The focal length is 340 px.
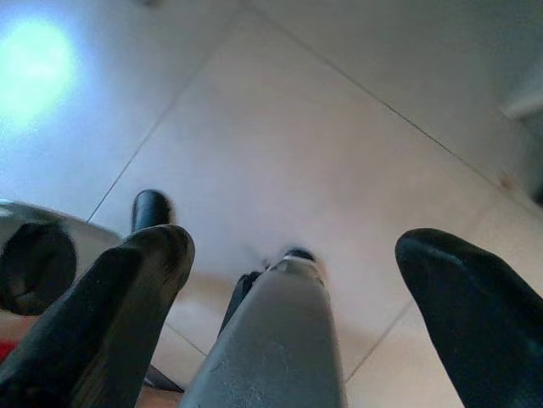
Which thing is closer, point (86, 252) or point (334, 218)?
point (86, 252)

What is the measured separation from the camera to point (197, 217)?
657 millimetres

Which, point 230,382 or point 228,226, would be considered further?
point 228,226

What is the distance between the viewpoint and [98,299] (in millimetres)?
63

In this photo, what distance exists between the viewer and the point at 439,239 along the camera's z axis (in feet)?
0.285

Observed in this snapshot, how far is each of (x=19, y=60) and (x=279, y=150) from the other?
0.545 metres

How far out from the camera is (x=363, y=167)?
630 millimetres

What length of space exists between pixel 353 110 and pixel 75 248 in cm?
50.3

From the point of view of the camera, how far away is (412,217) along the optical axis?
0.627 meters

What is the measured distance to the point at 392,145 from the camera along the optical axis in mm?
627

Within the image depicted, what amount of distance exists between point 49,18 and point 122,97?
214mm

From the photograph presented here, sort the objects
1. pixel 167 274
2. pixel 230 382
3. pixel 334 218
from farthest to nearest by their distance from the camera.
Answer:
pixel 334 218, pixel 230 382, pixel 167 274

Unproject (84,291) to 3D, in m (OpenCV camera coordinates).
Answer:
(-0.035, 0.017, 0.065)

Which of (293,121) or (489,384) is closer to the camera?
(489,384)

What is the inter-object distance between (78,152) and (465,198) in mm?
740

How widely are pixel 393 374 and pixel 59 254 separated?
0.605 meters

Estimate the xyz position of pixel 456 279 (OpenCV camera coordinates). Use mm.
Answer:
(41, 17, 76)

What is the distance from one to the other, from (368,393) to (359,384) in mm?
25

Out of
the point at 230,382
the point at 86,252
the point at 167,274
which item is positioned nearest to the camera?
the point at 167,274

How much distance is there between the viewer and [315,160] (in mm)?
635

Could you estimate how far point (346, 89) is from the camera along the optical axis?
0.630 metres

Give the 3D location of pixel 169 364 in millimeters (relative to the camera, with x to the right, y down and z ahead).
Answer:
(-198, 318, 666)

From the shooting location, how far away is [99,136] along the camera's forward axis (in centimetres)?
66.4
